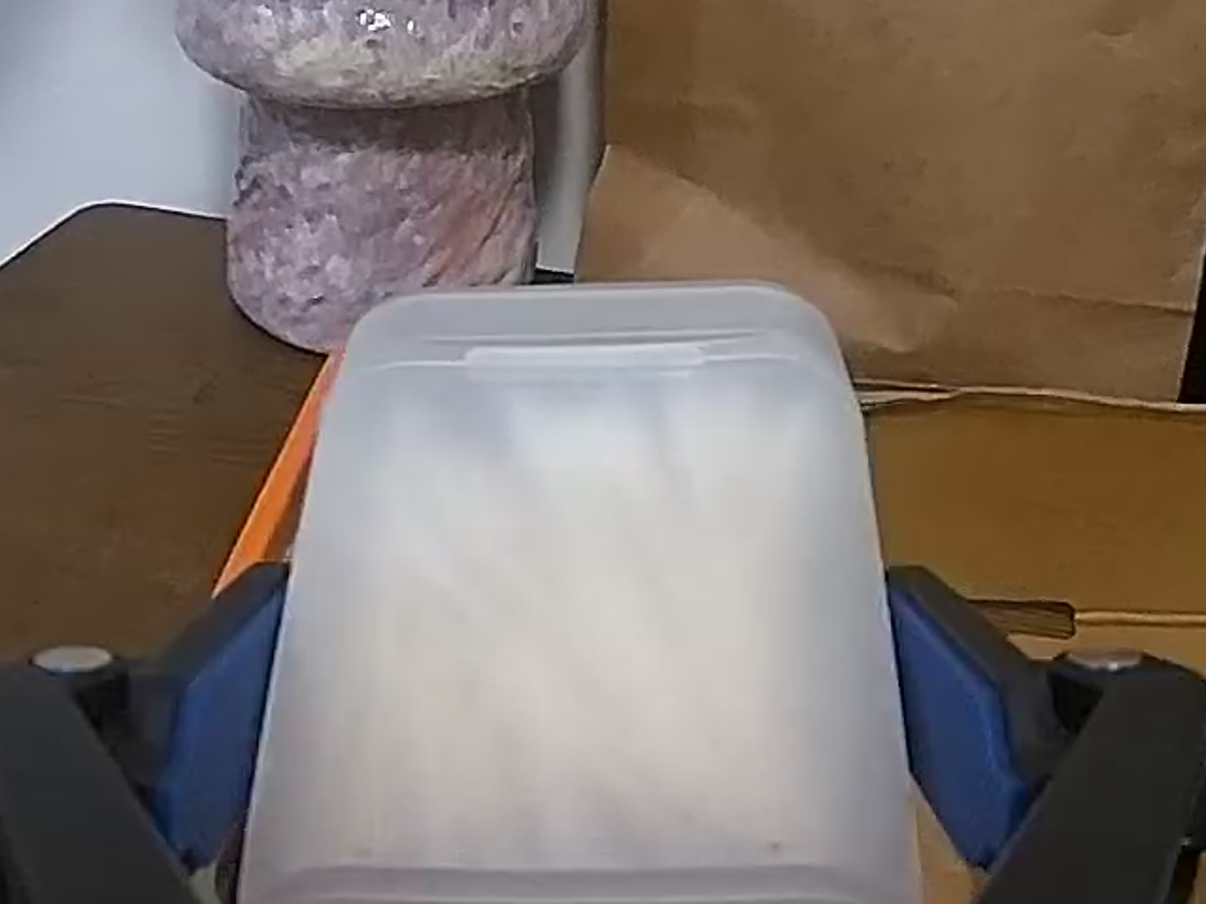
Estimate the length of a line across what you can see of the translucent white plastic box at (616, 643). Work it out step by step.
True size ≈ 5.5 cm
Edge pixels: (281, 639), (889, 647)
Apparent size = √((889 - 281)² + (647 - 639)²) = 608 px
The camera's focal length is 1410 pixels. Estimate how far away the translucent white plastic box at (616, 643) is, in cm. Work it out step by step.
Depth = focal length × true size / apparent size = 1410 × 5.5 / 608 = 12.8 cm
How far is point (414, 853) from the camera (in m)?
0.102
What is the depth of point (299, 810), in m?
0.106
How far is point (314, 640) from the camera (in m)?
0.122
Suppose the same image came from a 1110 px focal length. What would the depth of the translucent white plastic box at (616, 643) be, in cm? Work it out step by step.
Depth = focal length × true size / apparent size = 1110 × 5.5 / 608 = 10.0 cm
